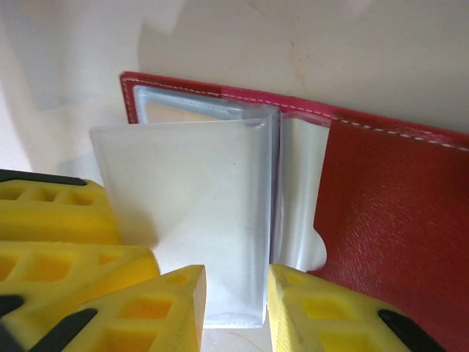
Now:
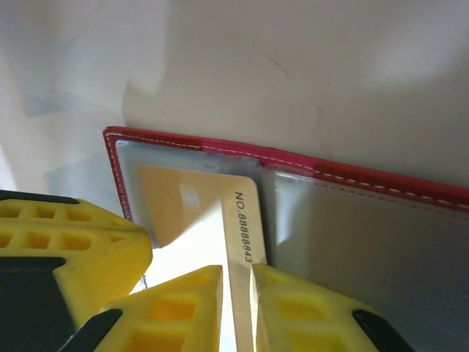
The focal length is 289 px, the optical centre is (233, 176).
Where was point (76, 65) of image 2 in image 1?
[82, 38]
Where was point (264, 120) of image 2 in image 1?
[248, 61]
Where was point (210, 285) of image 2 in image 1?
on the gripper
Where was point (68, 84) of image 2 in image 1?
[76, 58]
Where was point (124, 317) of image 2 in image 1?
on the gripper
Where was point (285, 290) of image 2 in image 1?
on the gripper
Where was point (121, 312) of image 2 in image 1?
on the gripper
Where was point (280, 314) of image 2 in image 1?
on the gripper
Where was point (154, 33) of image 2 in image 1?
out of view
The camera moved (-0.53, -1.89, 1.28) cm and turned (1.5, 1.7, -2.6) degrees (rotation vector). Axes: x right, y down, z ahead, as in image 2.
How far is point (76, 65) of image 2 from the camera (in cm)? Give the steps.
Same point in image 1: (82, 38)
Lens distortion: small
Corrected for the turn = (82, 38) rotated by (-1.5, -1.7, 2.6) degrees = (79, 38)
Parallax in y = 38 − 65 = -27 px
Pixels from centre = 38 − 176 = -138 px
Depth = (focal length × move down − pixels from centre × move ahead) / parallax = (289 × (-1.89) − (-138) × 1.28) / (-27) = (-546.21 − (-176.64)) / (-27) = -369.57 / (-27) = 13.7 cm
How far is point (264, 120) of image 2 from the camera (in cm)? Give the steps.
Same point in image 1: (248, 61)
Lens distortion: small
Corrected for the turn = (248, 61) rotated by (-1.5, -1.7, 2.6) degrees = (244, 70)
Parallax in y = 70 − 120 = -50 px
Pixels from centre = 70 − 176 = -106 px
Depth = (focal length × move down − pixels from centre × move ahead) / parallax = (289 × (-1.89) − (-106) × 1.28) / (-50) = (-546.21 − (-135.68)) / (-50) = -410.53 / (-50) = 8.2 cm
